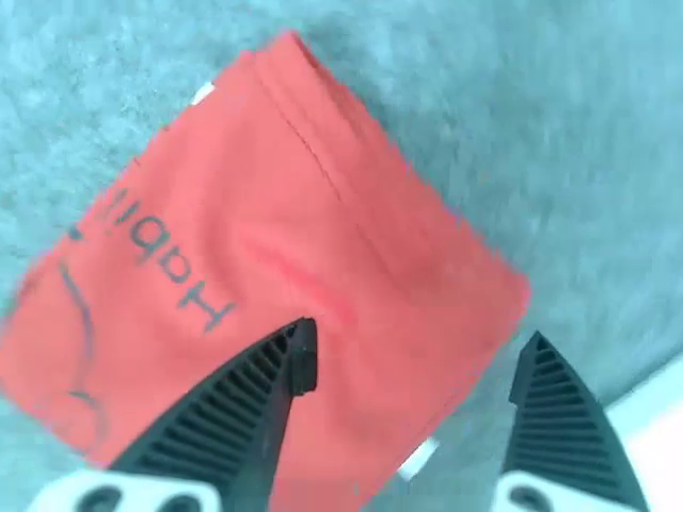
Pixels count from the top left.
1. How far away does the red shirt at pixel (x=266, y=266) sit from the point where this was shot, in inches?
7.3 in
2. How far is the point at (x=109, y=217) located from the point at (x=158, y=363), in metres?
0.060 m
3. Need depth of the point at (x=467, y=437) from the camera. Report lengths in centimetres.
20.8 cm
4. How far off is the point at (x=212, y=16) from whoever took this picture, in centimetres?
19.3 cm
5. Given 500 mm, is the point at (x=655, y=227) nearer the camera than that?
yes
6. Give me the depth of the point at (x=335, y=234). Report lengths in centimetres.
18.4 cm
